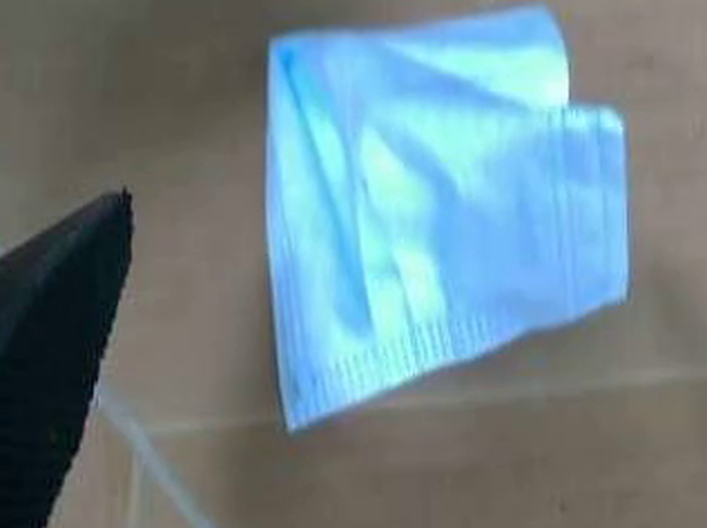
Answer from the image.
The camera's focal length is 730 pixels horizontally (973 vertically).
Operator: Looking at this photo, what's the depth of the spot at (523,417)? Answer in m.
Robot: 0.187 m
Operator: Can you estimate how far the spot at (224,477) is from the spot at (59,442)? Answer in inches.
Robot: 3.8 in
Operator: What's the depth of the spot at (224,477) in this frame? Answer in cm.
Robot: 18.9 cm
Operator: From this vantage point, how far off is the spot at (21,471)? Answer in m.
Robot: 0.087 m
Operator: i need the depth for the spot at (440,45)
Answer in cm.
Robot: 21.7 cm
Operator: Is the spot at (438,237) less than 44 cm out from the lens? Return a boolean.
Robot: True
